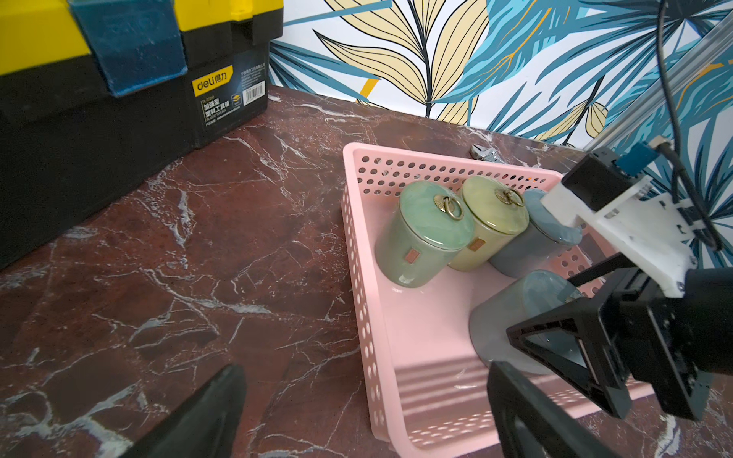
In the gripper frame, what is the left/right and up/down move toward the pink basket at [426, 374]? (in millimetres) The gripper should go 58 mm right and 143 mm down.
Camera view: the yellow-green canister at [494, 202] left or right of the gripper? Going by the photo, right.
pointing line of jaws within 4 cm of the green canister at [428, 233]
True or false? False.
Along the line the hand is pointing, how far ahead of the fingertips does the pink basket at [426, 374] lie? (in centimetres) 9.9 cm more.
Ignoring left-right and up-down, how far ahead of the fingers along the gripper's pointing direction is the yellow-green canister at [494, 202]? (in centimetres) I'd say 19.3 cm.
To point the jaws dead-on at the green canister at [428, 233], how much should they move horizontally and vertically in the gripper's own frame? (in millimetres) Go 57 mm right and 20 mm down.
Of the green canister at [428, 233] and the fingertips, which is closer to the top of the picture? The green canister at [428, 233] is closer to the top edge than the fingertips.
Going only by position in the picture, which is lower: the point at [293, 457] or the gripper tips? In the picture, the point at [293, 457] appears lower than the gripper tips.
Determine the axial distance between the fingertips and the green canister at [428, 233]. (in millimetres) It's 141 mm.
